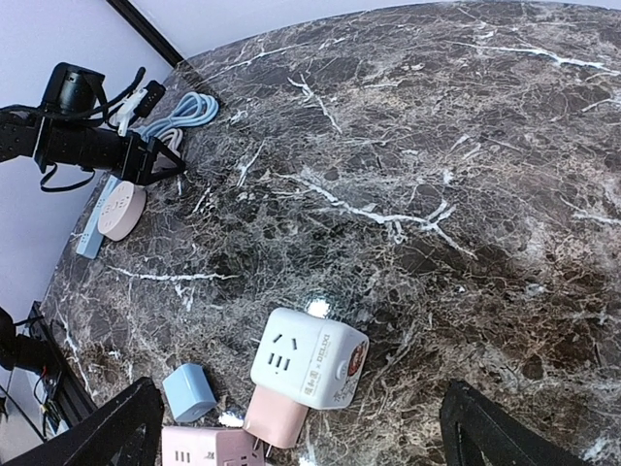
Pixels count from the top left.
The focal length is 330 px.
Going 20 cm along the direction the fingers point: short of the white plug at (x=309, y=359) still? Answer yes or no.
No.
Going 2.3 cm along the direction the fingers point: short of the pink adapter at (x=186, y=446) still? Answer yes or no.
Yes.
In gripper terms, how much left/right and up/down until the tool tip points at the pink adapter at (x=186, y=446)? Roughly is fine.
Left: 8 cm, then down: 14 cm.
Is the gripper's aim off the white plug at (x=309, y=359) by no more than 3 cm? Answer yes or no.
No.
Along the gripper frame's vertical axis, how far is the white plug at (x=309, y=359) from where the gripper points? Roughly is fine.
Down: 6 cm.
